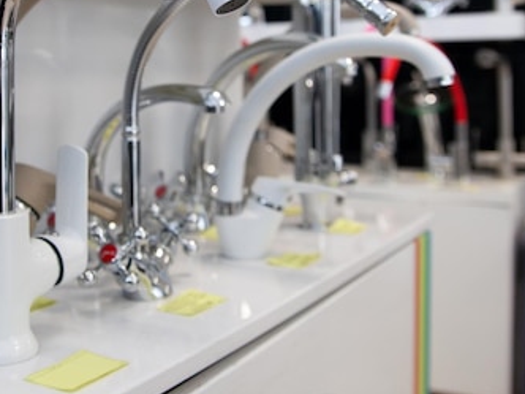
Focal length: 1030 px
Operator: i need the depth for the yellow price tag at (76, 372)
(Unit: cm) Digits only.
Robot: 64.8
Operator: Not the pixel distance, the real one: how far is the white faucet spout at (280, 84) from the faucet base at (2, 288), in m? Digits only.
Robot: 0.355
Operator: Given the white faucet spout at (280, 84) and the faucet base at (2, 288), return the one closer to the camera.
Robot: faucet base
